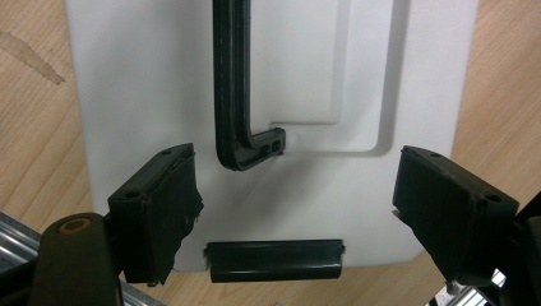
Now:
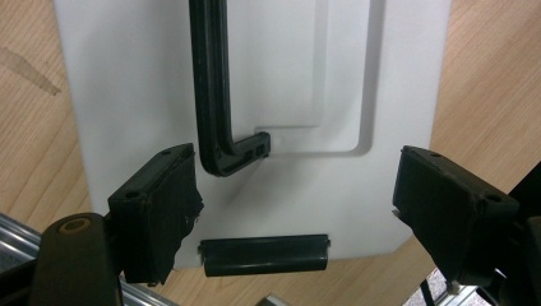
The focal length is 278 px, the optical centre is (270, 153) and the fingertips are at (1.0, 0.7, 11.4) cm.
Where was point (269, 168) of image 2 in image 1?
[283, 167]
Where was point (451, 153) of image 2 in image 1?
[470, 158]
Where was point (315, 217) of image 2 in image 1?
[331, 221]
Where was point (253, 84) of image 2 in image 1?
[270, 76]
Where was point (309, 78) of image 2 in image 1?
[329, 72]
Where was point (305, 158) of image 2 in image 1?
[321, 157]
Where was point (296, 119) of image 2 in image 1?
[313, 115]
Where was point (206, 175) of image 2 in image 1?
[219, 169]
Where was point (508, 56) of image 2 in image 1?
[532, 58]
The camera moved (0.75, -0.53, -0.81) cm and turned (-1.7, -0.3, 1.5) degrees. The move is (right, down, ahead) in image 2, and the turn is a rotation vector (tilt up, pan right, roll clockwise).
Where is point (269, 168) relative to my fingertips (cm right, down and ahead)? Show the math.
In image 1: (283, 167)
Lens distortion: small
Without the rotation = (283, 167) rotated by (1.7, 0.3, -1.5) degrees = (285, 158)
Shift in x = 285 - 269 = 16 px
Pixels from centre = 285 - 270 = 15 px
Depth = (focal length * move right - pixels from centre * move ahead) / shift = (278 * 0.75 - 15 * (-0.81)) / 16 = (208.5 - (-12.15)) / 16 = 220.65 / 16 = 13.8 cm
Right of the camera = (x - centre x) * depth / focal length = (269 - 270) * 13.8 / 278 = 0.0 cm
Down from the camera = (y - centre y) * depth / focal length = (168 - 153) * 13.8 / 278 = 0.7 cm
From the fingertips = (right, down, depth) - fingertips = (0.0, 0.7, 13.8) - (1.0, 0.7, 11.4) = (-1.0, 0.0, 2.4) cm
Between the fingers? no
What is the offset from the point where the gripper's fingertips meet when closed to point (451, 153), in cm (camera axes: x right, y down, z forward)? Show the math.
In image 1: (470, 158)
Lens distortion: small
Without the rotation = (470, 158) rotated by (1.7, 0.3, -1.5) degrees = (472, 144)
Shift in x = 472 - 451 = 21 px
Pixels from centre = 472 - 270 = 202 px
Depth = (focal length * move right - pixels from centre * move ahead) / shift = (278 * 0.75 - 202 * (-0.81)) / 21 = (208.5 - (-163.62)) / 21 = 372.12 / 21 = 17.7 cm
Right of the camera = (x - centre x) * depth / focal length = (451 - 270) * 17.7 / 278 = 11.5 cm
Down from the camera = (y - centre y) * depth / focal length = (153 - 153) * 17.7 / 278 = 0.0 cm
From the fingertips = (right, down, depth) - fingertips = (11.5, 0.0, 17.7) - (1.0, 0.7, 11.4) = (10.5, -0.7, 6.3) cm
Between the fingers? no
